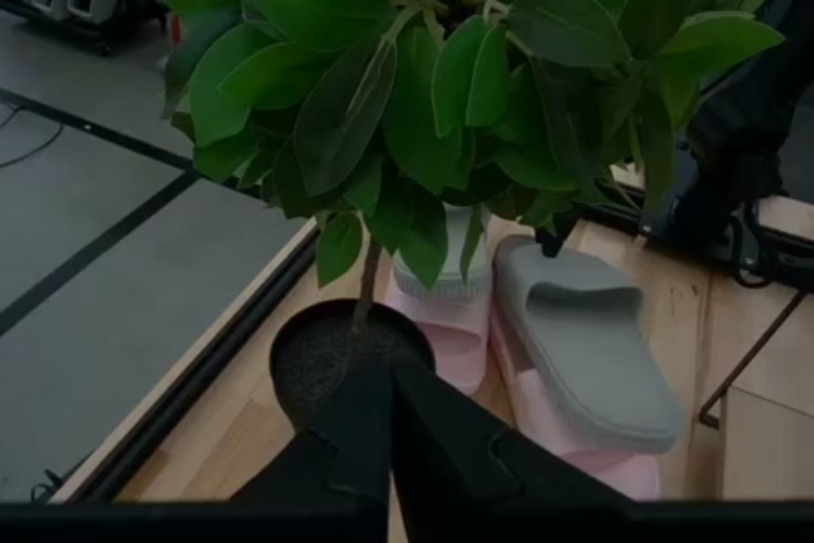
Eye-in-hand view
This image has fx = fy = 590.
Is the gripper to the left of the top grey slide located at (569, 298) in the image?
Yes.

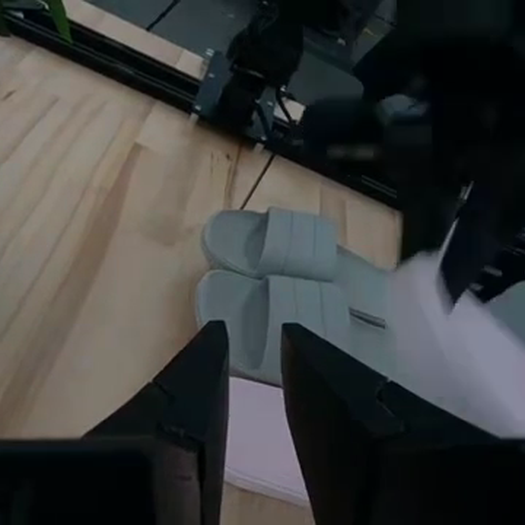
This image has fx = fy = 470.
Is the gripper to the left of the top grey slide located at (276, 242) in the image?
Yes.

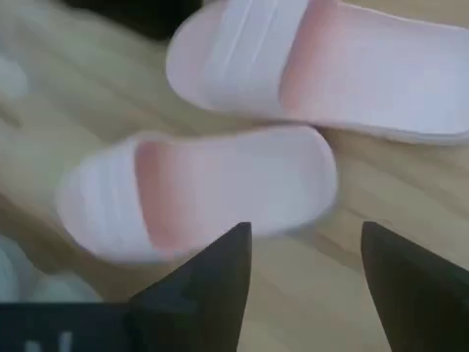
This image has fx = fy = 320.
Is the gripper to the left of the broad strap located at (260, 23) in the image?
No.

